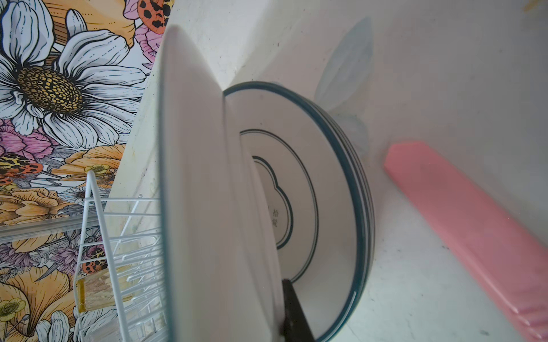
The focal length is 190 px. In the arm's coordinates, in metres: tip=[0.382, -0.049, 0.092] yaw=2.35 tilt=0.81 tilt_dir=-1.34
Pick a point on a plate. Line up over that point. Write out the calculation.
Plate: at (297, 145)
Going straight down, the gripper lands at: (314, 255)
Offset right in the image ≈ -0.011 m
Offset up in the image ≈ 0.070 m
Image right, in the arm's axes = (cos(yaw), sin(yaw)) = (cos(2.35), sin(2.35)) = (-0.703, 0.711)
Image up, in the arm's axes = (-sin(yaw), cos(yaw)) = (-0.711, -0.703)
Move = offset right × image right + offset up × image up = -0.011 × (-0.703, 0.711) + 0.070 × (-0.711, -0.703) = (-0.042, -0.057) m
New position = tip + move = (0.382, -0.049) + (-0.042, -0.057) = (0.340, -0.106) m
Distance to move = √((-0.042)² + (-0.057)²) = 0.071 m
Lined up before the move (within 0.02 m)? 0.071 ≥ 0.02, so no
